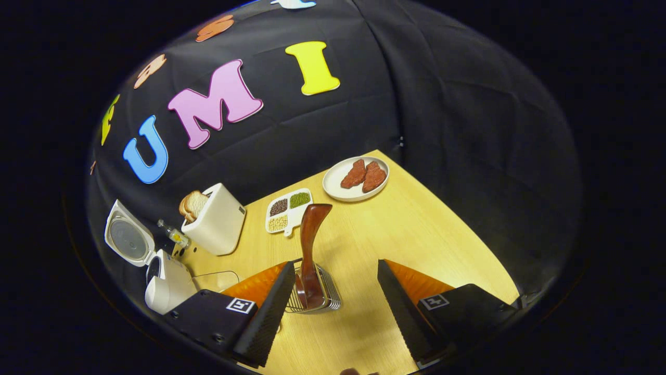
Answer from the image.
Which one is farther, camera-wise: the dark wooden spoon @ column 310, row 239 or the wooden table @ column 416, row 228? the wooden table
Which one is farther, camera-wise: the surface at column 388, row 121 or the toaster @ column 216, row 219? the surface at column 388, row 121
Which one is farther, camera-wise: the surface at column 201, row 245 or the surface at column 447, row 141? the surface at column 447, row 141
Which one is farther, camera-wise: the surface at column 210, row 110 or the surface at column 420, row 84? the surface at column 420, row 84
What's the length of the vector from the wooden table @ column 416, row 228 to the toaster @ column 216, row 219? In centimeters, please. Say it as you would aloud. fifty centimetres
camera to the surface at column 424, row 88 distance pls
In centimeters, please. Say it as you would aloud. forty-nine centimetres
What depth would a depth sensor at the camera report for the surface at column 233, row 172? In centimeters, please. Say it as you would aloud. sixty centimetres
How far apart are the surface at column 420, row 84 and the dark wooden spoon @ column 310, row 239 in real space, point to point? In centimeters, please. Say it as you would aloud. seventy-five centimetres
